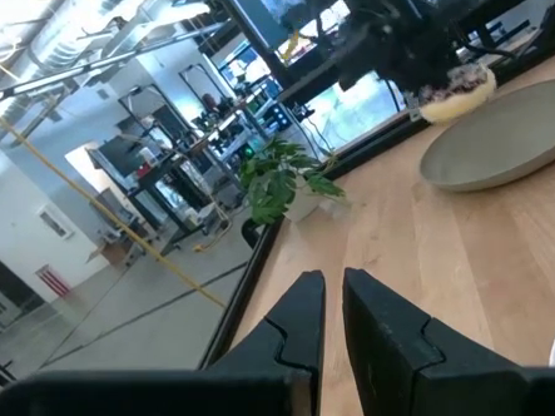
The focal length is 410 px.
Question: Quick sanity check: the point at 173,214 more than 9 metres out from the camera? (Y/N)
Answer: N

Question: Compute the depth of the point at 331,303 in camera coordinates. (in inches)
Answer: approx. 16.5 inches

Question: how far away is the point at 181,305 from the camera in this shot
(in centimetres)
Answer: approx. 281.7 centimetres

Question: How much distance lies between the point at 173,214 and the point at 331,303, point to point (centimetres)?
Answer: approx. 361.3 centimetres

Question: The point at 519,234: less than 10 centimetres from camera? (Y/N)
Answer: N

